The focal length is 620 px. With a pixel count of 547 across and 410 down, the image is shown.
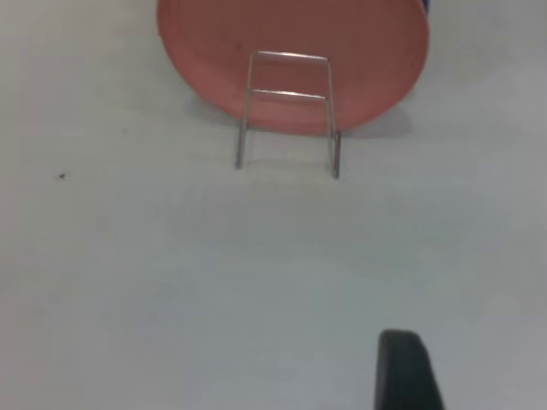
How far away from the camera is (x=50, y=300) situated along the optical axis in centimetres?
48.0

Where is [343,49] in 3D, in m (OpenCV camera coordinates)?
(0.055, -0.123, 0.496)

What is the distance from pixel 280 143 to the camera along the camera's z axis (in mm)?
542

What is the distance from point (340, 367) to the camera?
45.2 cm

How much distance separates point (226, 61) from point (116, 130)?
11.7 cm

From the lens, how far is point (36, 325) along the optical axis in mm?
471

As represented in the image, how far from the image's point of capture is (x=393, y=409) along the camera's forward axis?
9.3 centimetres

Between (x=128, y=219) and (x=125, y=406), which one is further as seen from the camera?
(x=128, y=219)

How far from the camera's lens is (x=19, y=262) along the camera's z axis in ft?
1.621

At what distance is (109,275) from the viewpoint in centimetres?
48.8

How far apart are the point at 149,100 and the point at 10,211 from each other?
5.99 inches

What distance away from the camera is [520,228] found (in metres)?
0.501

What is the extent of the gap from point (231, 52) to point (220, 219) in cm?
13.6

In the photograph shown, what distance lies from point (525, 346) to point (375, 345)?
10.9 cm

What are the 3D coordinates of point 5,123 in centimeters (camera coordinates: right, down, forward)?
(-23.6, -7.2, 55.5)

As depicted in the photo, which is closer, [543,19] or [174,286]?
[174,286]

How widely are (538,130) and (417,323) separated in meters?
0.210

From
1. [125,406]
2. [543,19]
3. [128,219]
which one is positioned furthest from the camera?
[543,19]

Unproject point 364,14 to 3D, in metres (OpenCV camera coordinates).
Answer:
(0.067, -0.141, 0.465)

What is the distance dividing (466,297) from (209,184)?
22.5 centimetres

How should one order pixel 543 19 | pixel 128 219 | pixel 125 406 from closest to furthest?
1. pixel 125 406
2. pixel 128 219
3. pixel 543 19

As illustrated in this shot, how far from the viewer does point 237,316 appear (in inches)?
18.54
